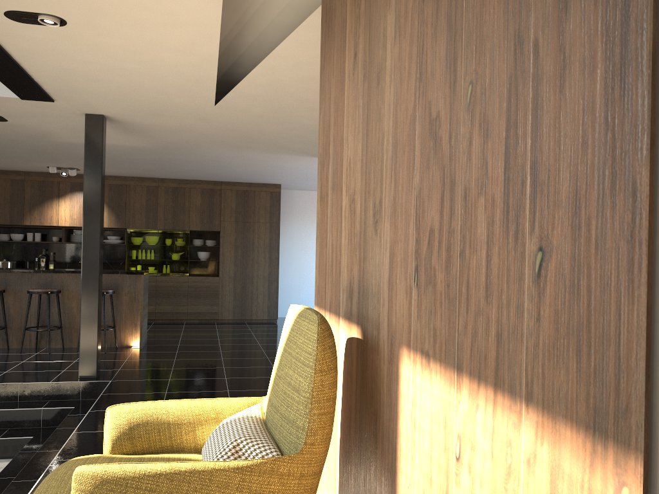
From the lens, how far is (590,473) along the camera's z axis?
89 centimetres

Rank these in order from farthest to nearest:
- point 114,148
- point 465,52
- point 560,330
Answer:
1. point 114,148
2. point 465,52
3. point 560,330

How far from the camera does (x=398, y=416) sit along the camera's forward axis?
1746 mm

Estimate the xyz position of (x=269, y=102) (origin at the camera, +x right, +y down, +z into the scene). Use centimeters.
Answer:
(-54, -139, 522)

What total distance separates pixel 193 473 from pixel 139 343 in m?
6.40

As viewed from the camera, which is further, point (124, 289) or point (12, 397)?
point (124, 289)

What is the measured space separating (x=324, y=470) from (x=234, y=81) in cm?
411

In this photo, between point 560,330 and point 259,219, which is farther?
point 259,219

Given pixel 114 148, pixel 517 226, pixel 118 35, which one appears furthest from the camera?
pixel 114 148

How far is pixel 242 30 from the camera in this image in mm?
4370

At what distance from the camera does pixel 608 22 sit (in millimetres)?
871

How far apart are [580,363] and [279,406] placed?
1.27 metres

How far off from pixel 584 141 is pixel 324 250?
2004 millimetres

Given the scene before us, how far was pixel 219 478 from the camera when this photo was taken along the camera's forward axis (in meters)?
1.68

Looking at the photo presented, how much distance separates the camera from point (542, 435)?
1.01 m

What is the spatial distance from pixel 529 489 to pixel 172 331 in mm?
8928

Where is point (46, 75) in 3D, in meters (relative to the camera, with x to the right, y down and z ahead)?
(-2.27, -1.44, 4.57)

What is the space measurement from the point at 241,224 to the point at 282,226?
1.26 m

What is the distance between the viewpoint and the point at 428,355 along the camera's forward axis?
1.53 metres

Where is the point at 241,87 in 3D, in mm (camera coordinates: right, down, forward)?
(-742, -1401, 4783)

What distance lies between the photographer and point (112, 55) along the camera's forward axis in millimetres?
4072

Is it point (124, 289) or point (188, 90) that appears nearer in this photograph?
point (188, 90)

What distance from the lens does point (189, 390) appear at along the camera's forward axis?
17.7ft
